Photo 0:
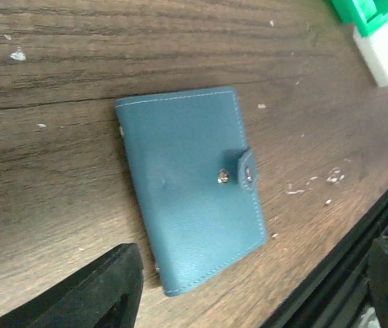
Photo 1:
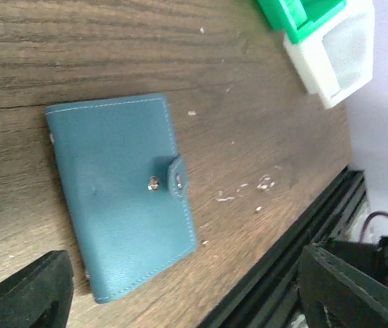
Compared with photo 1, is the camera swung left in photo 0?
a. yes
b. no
a.
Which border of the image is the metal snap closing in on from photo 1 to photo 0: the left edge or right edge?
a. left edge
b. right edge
b.
